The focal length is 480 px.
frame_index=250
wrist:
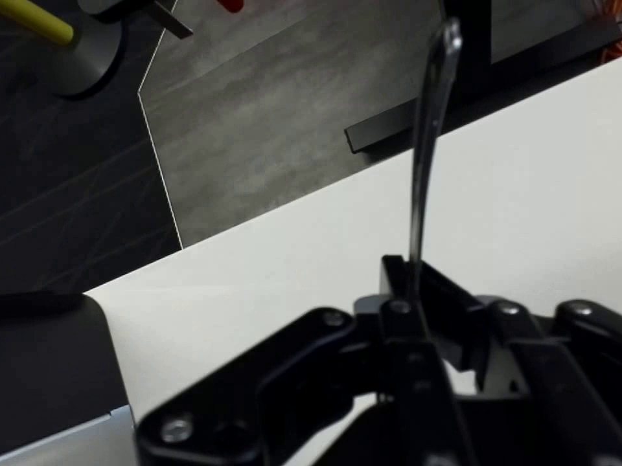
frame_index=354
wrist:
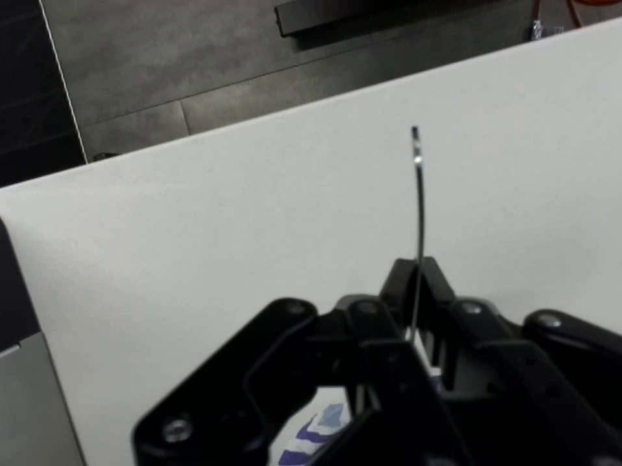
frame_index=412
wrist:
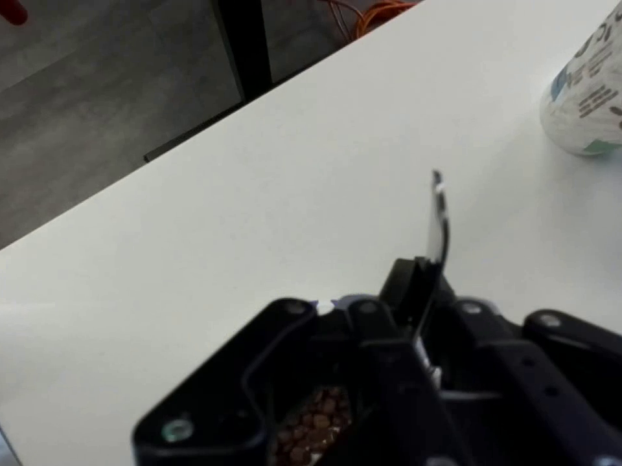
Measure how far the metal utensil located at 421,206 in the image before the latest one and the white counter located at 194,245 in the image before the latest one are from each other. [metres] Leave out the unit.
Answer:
0.12
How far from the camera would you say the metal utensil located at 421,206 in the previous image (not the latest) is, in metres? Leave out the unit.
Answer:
0.22
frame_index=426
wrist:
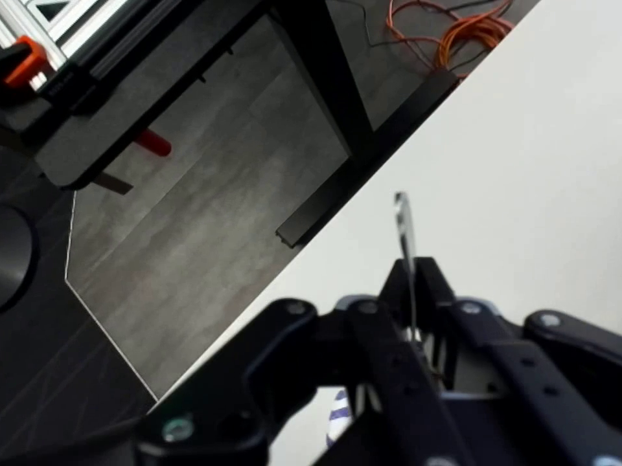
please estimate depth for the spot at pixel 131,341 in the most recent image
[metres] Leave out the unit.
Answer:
1.37
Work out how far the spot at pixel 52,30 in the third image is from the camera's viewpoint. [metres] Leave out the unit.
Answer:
1.25
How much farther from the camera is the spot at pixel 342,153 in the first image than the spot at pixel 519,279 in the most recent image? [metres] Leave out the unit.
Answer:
0.93
